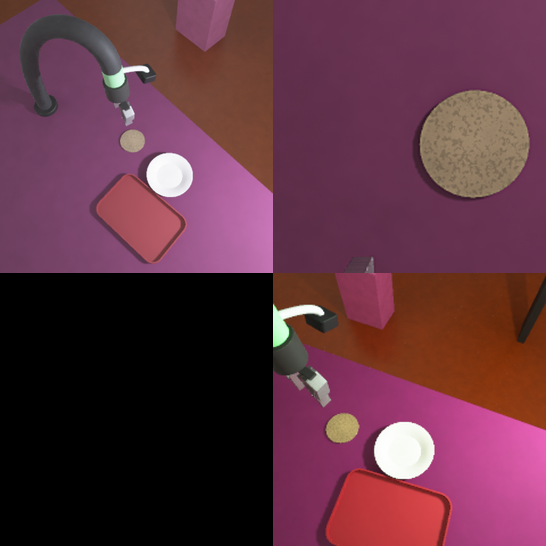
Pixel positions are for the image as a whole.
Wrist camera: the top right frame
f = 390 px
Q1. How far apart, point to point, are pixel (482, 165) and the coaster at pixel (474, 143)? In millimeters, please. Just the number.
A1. 19

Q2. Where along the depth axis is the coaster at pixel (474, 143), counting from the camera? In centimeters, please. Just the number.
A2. 31.0

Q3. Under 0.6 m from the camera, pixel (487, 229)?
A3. Yep

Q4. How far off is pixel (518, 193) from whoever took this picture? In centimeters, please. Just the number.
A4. 32.0

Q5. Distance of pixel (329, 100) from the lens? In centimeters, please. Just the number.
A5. 31.8

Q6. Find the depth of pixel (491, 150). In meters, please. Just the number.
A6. 0.310

